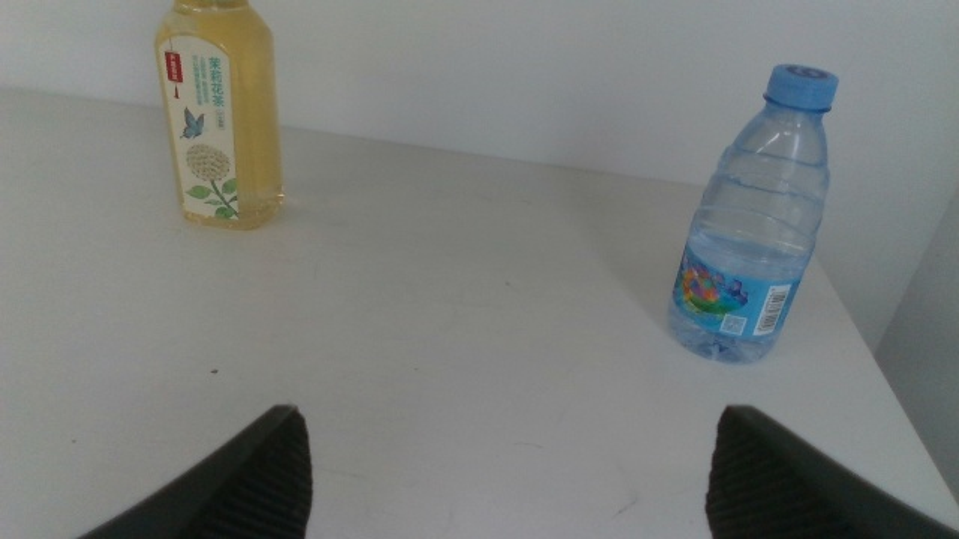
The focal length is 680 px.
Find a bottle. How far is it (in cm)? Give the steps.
Position in the image: (757, 217)
Edges: (711, 359), (808, 68)
Apparent span = √((808 - 711)² + (359 - 68)²) = 307 px
Physical span ≈ 16.6 cm
Distance = focal length × physical span / apparent span = 680 × 16.6 / 307 = 36.8 cm
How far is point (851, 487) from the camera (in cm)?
8.7
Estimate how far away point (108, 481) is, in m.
0.29
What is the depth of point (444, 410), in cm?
34.7
